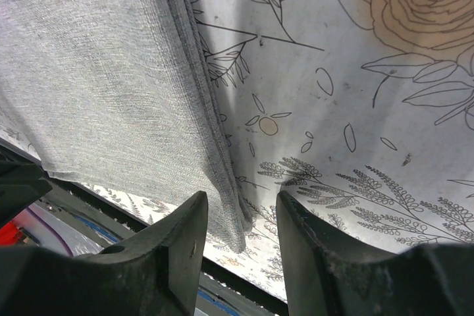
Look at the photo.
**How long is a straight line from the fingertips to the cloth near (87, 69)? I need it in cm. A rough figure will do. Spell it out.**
eleven centimetres

